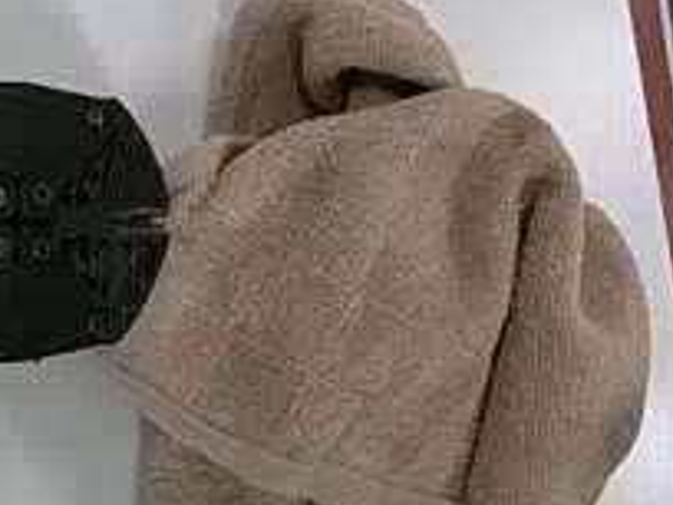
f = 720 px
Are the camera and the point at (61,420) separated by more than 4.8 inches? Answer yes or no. yes
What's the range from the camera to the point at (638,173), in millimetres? 536 millimetres
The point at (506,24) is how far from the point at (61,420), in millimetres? 305 millimetres
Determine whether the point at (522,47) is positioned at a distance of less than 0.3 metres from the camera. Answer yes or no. no
